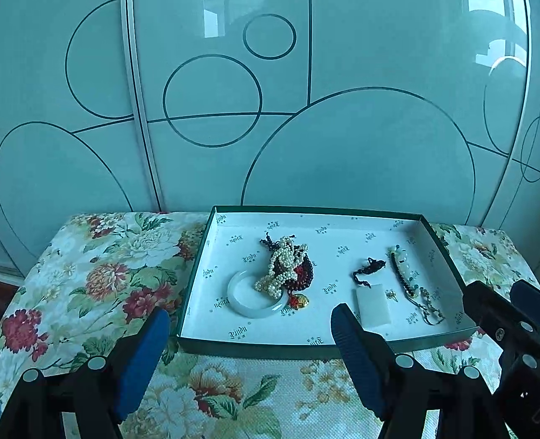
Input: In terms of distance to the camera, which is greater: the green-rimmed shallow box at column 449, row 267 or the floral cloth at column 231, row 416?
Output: The green-rimmed shallow box
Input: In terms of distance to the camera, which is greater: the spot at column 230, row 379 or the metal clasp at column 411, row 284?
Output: The metal clasp at column 411, row 284
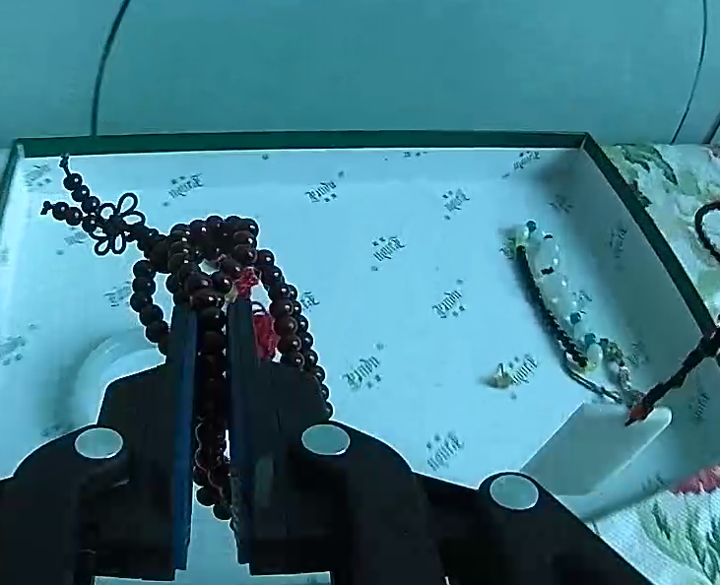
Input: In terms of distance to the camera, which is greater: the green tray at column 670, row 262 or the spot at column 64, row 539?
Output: The green tray at column 670, row 262
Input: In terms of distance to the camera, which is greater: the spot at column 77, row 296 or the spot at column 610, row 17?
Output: The spot at column 610, row 17
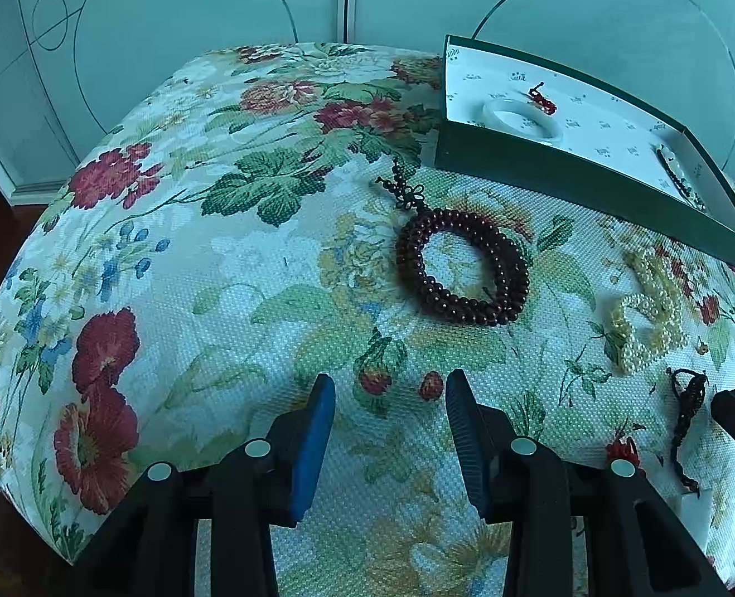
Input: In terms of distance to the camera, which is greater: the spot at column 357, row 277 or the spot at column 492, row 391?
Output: The spot at column 357, row 277
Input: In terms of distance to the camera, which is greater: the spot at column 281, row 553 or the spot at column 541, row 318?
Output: The spot at column 541, row 318
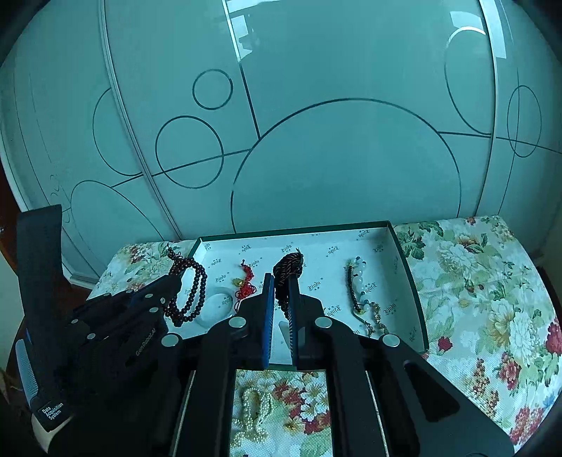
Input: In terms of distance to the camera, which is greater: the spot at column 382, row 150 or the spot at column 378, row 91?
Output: The spot at column 382, row 150
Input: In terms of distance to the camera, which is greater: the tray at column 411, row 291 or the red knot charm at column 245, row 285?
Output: The red knot charm
